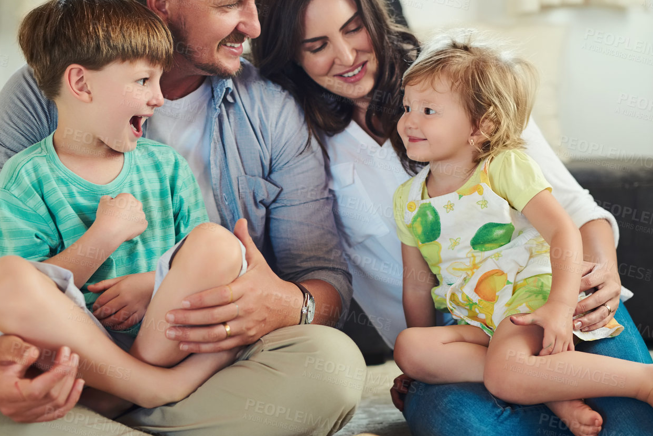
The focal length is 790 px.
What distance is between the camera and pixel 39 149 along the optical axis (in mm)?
1168

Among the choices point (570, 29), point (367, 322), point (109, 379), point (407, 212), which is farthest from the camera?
point (570, 29)

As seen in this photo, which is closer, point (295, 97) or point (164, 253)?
point (164, 253)

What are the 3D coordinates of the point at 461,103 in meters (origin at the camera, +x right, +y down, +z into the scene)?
(0.21, -0.18, 1.21)

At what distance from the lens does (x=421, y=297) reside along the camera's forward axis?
1.32m

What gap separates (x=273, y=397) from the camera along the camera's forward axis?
1050 mm

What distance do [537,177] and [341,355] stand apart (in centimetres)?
40

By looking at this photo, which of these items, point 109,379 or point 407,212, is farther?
point 407,212

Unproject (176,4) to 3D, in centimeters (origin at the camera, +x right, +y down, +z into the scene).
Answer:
(-25, -36, 132)

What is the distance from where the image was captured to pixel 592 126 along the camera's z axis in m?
2.76

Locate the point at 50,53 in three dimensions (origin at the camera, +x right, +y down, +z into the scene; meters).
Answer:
(-0.40, -0.24, 1.15)

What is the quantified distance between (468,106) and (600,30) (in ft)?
5.76

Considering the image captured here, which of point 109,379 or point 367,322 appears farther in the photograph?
point 367,322

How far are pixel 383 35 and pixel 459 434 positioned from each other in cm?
72

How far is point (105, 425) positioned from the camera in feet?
3.40

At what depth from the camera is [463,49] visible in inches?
49.4

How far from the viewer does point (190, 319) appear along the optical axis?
1.04 meters

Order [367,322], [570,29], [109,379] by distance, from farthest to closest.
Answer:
[570,29] > [367,322] > [109,379]

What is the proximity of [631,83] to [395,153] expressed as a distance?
1.64 m

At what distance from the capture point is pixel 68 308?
102 centimetres

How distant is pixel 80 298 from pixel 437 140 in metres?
0.57

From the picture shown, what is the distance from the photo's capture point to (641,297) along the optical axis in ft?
6.02

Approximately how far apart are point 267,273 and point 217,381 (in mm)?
170
